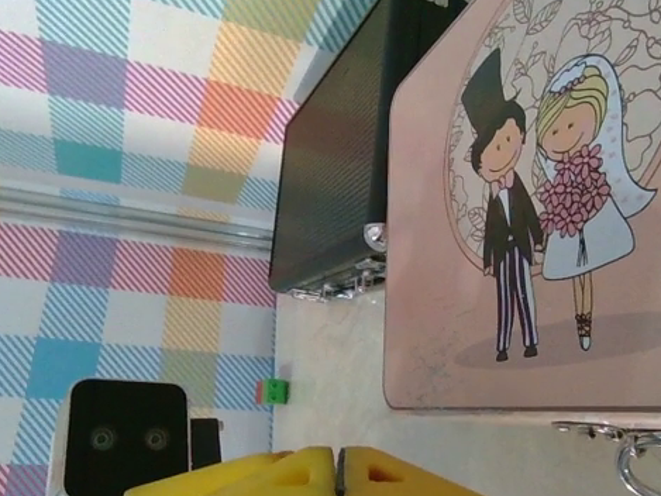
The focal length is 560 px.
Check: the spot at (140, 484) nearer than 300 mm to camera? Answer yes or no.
yes
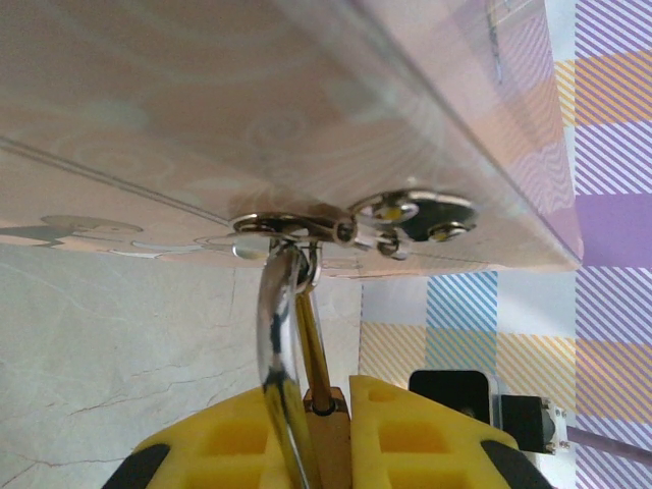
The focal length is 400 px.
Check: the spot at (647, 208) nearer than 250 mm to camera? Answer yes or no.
no
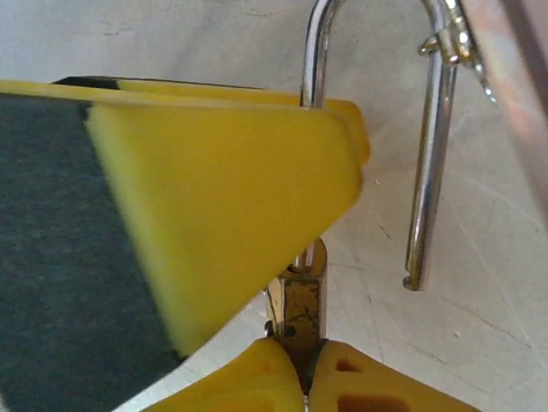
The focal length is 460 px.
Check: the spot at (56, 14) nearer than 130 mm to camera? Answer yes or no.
no
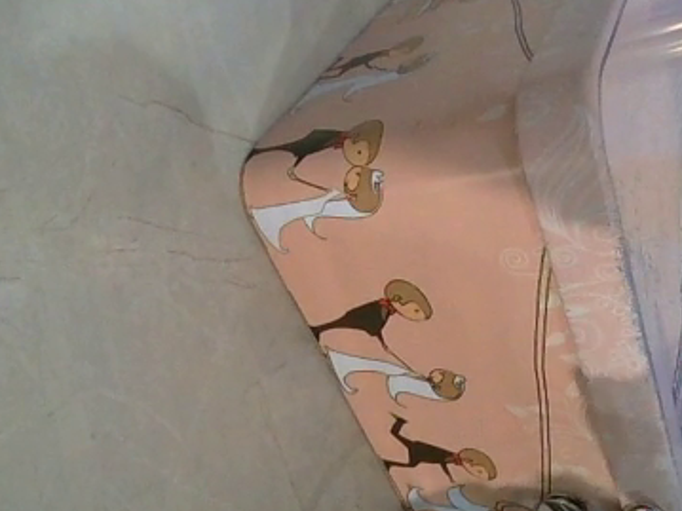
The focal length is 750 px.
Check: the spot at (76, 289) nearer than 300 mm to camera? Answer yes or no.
yes
